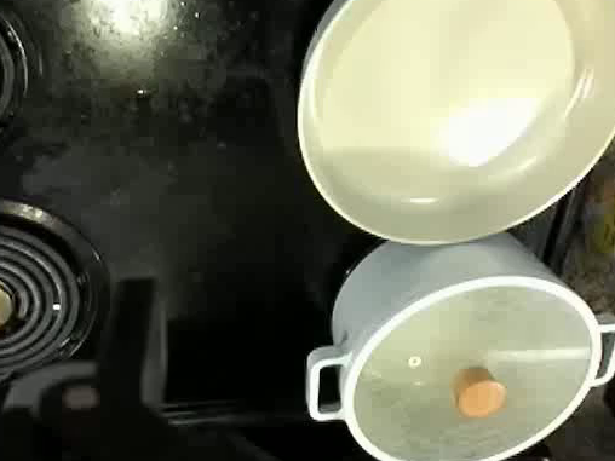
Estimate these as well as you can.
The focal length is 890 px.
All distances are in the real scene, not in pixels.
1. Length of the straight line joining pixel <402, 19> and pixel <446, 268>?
Roughly 22.3 cm
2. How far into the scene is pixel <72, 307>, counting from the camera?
Roughly 84.3 cm
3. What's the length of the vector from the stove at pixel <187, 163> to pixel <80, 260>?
Roughly 14.1 cm
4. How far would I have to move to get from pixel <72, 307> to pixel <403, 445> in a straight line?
Roughly 35.2 cm
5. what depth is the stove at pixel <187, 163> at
Roughly 77.8 cm
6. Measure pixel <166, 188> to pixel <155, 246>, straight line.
Roughly 6.5 cm
